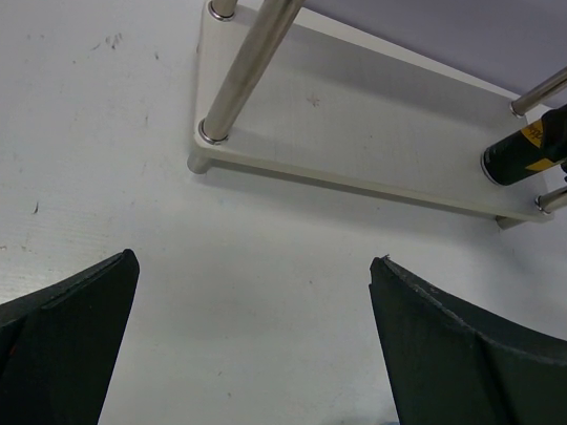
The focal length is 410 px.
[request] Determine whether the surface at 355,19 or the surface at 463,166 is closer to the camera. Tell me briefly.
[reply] Should be the surface at 463,166.
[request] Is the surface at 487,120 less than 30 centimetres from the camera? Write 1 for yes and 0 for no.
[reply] 0
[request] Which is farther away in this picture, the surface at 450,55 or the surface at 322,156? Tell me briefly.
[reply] My answer is the surface at 450,55.
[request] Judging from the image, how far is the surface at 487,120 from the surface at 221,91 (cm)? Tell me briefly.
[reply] About 42.1 centimetres apart.
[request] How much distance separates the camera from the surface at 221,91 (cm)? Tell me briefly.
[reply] Maybe 33.6 centimetres.
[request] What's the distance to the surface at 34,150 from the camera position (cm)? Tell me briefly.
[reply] Close to 37.5 centimetres.
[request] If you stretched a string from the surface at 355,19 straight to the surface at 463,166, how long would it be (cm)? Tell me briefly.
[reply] Looks like 28.5 centimetres.
